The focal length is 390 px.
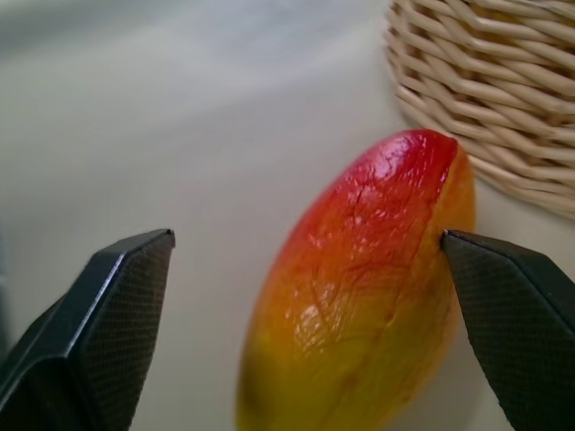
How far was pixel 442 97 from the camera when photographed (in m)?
0.166

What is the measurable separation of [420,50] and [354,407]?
145 millimetres

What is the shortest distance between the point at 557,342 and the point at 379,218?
4.9 cm

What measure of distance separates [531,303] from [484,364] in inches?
0.81

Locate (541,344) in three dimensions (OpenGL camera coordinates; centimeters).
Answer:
(4.2, -2.1, -6.6)

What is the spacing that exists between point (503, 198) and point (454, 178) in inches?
2.61

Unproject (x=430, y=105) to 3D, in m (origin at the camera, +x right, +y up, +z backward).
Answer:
(0.063, 0.049, -0.176)

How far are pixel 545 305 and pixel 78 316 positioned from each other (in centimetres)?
7.5

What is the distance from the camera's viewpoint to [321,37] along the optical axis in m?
0.235

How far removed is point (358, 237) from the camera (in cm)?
10.1

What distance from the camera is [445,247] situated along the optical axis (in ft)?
0.326

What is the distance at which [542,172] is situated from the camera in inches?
5.99

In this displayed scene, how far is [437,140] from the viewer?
0.121 m

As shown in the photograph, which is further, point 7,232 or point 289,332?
point 7,232

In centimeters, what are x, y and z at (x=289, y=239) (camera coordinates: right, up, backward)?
(0.1, -0.7, -11.6)

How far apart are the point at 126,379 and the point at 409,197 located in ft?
0.261

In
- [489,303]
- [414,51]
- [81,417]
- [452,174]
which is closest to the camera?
[81,417]

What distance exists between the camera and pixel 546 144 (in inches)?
5.77

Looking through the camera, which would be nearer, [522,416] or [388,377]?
[522,416]

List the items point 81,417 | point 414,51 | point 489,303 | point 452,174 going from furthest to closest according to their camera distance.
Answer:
point 414,51 > point 452,174 > point 489,303 > point 81,417

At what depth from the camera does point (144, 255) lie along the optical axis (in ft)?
0.259

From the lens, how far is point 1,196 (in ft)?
0.638
